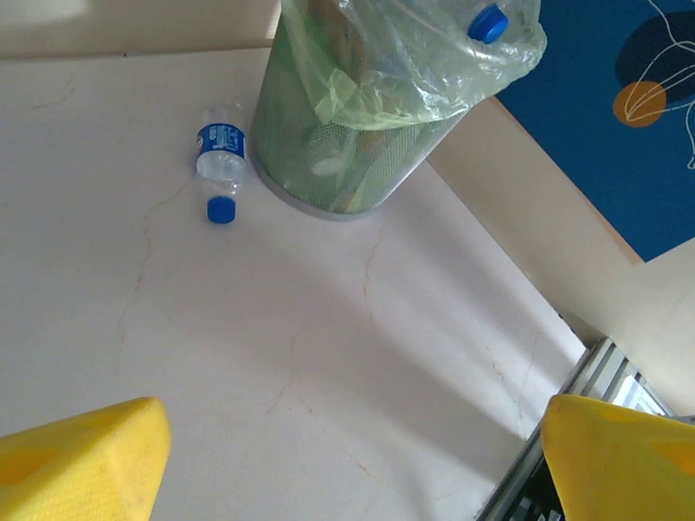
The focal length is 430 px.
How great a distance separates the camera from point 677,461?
6.9 cm

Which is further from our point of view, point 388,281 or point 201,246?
point 388,281

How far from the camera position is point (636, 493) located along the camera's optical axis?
6.5cm

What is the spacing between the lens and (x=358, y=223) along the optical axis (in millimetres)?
589

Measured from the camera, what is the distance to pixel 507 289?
0.658 metres

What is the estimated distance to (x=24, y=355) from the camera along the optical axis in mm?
342

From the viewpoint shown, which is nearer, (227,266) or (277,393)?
(277,393)

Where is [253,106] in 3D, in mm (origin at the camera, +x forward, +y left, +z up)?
(617, 137, 222)

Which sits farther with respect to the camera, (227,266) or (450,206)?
(450,206)

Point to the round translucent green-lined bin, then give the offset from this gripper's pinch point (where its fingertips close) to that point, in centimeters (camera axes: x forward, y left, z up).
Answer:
(327, 152), offset (36.8, 2.4, 15.1)

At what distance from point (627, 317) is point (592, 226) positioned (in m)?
0.160

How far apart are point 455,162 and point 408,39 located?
1.600 ft

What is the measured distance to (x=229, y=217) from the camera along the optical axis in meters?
0.477

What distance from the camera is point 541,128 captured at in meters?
0.671

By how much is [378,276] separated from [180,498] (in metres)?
0.324

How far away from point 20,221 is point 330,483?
0.378 metres

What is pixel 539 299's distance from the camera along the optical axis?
68.0cm

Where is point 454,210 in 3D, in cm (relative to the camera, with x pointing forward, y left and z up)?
(70.2, -17.5, 8.2)
